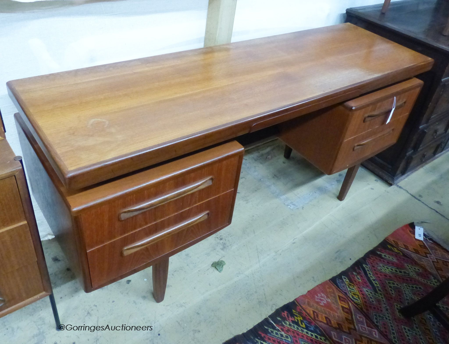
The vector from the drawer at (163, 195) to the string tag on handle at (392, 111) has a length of 85cm.
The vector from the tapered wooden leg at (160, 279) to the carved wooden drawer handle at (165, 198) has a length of 41cm.
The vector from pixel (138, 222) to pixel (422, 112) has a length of 125cm.
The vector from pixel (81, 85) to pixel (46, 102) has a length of 11cm.
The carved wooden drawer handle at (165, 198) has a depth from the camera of 114cm.
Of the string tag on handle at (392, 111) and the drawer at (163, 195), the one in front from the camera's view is the drawer.
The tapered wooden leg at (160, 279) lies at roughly 146cm from the camera.
